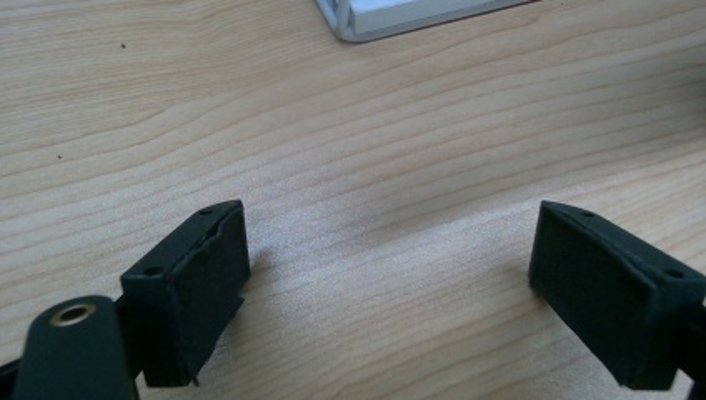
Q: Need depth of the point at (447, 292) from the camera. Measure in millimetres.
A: 101 mm
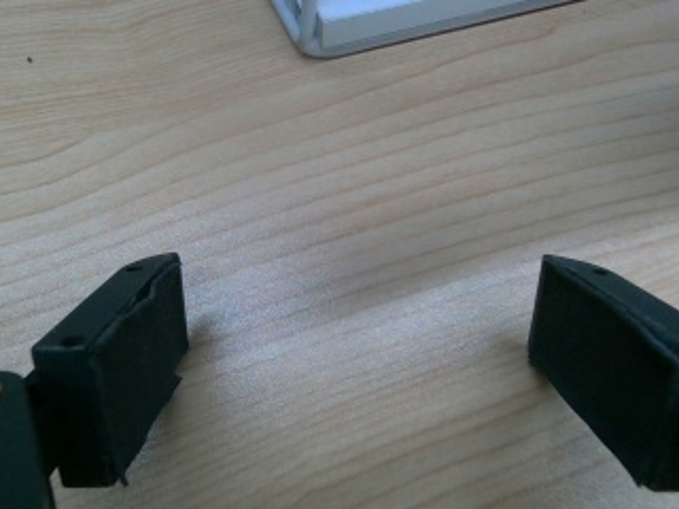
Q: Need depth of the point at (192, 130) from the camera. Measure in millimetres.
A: 133 mm
